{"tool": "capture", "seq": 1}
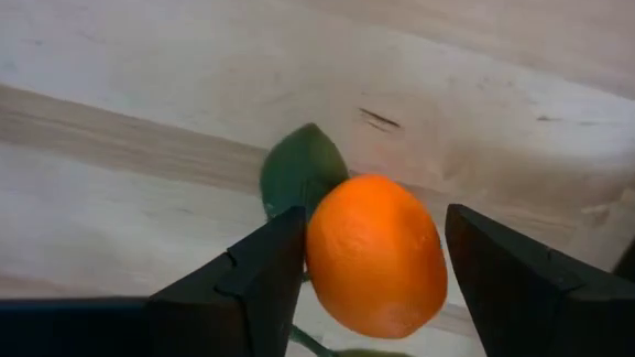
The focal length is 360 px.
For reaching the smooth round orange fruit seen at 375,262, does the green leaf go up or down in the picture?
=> Down
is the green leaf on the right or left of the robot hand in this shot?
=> Left
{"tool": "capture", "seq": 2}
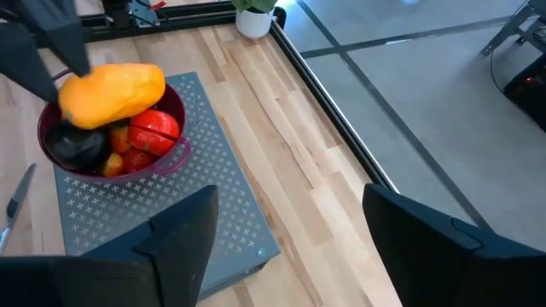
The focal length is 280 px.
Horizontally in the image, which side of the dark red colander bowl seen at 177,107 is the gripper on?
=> Right
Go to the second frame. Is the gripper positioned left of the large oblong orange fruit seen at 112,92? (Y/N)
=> N
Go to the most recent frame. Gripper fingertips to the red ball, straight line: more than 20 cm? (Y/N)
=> Y
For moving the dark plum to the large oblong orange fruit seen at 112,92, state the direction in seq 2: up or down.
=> Up
